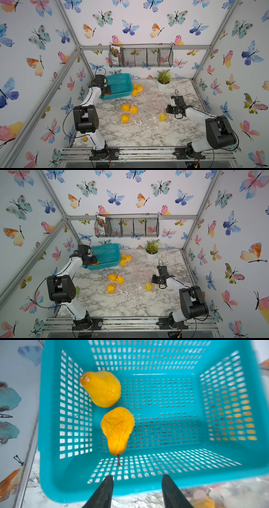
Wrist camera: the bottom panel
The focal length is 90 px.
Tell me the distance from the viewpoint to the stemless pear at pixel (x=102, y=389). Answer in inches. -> roughly 7.0 inches
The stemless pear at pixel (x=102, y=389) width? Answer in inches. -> roughly 2.6 inches
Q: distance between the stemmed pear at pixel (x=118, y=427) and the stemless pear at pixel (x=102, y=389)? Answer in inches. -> roughly 2.9 inches
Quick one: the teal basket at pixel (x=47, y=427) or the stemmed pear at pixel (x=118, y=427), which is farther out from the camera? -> the stemmed pear
